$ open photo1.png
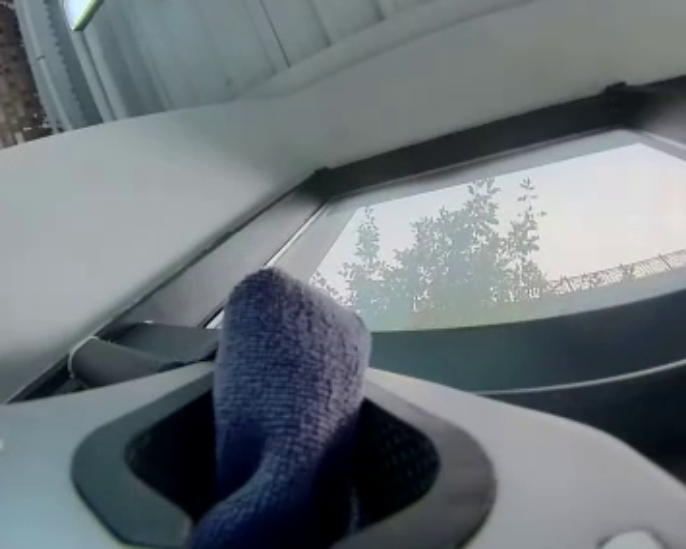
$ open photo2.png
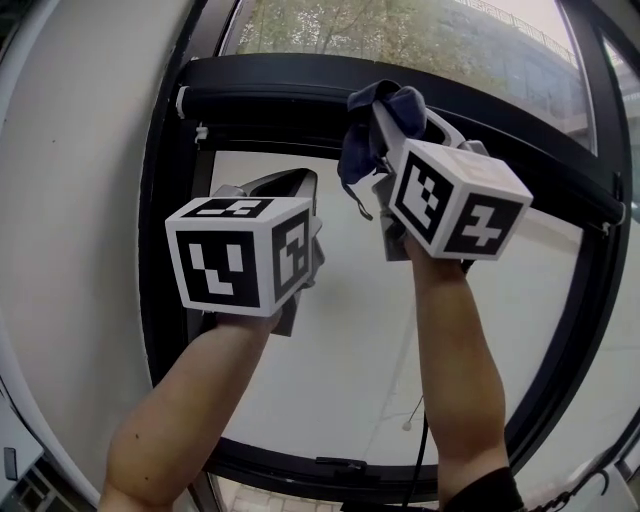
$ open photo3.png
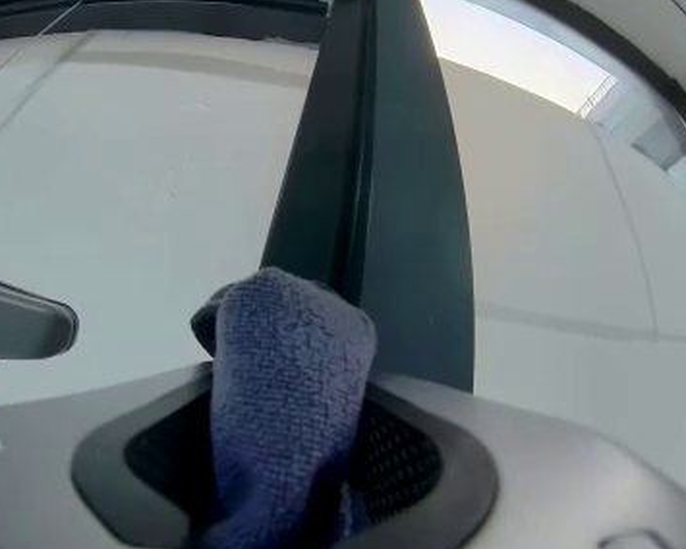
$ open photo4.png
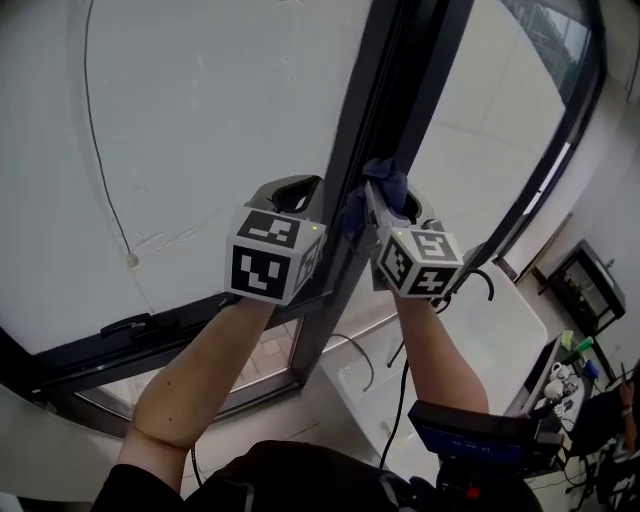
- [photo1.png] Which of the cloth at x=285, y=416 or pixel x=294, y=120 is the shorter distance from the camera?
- the cloth at x=285, y=416
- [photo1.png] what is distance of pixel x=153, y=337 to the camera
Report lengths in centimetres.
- 29.7 centimeters
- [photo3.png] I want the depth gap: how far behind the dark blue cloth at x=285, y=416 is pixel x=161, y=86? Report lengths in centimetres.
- 18.4 centimeters
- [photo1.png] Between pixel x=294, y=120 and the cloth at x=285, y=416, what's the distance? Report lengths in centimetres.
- 97.6 centimeters
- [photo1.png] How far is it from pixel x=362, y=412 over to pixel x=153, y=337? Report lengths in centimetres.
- 31.2 centimeters
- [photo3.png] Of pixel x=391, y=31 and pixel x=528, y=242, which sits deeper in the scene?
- pixel x=528, y=242
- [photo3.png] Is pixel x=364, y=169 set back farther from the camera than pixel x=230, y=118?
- no
